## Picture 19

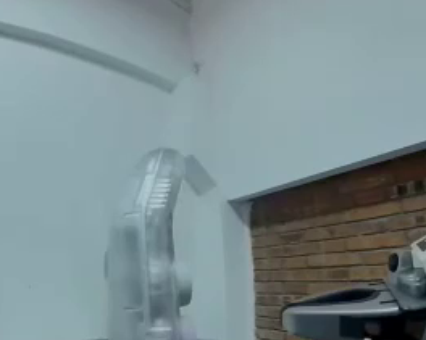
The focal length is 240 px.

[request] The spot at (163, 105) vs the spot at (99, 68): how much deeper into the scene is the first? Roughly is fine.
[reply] 26 cm
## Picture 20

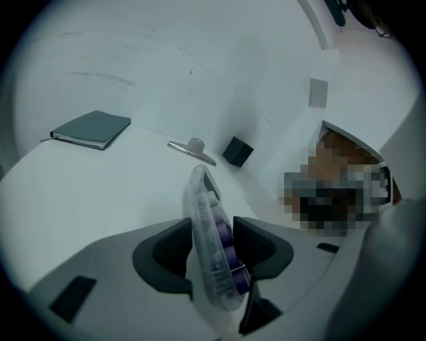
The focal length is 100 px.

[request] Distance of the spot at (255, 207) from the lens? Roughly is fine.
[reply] 30 cm
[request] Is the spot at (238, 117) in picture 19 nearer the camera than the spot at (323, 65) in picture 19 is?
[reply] No
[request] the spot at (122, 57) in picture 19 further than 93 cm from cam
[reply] Yes
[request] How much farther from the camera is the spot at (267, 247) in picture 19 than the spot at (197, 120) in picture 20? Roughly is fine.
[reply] 93 cm
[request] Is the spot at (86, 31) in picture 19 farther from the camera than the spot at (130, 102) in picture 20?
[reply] Yes
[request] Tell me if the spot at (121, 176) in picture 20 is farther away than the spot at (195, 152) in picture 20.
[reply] No
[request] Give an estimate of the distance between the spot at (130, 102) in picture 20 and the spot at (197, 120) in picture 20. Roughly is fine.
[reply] 27 cm
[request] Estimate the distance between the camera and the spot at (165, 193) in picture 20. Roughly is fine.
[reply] 18 cm
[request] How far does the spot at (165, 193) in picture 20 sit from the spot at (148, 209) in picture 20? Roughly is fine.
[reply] 5 cm
